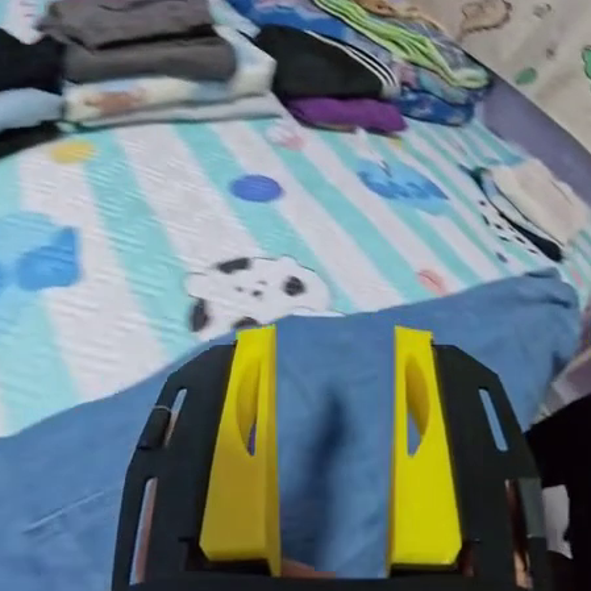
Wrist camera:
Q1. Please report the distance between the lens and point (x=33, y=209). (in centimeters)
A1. Roughly 37.5 centimeters.

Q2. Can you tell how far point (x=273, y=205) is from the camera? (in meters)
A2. Roughly 0.536 meters.

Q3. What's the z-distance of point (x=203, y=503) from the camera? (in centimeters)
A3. Roughly 6.9 centimeters.

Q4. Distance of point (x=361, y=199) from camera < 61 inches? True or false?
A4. True.

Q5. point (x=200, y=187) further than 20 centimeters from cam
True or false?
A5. True.

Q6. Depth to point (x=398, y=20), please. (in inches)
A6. Roughly 41.4 inches.

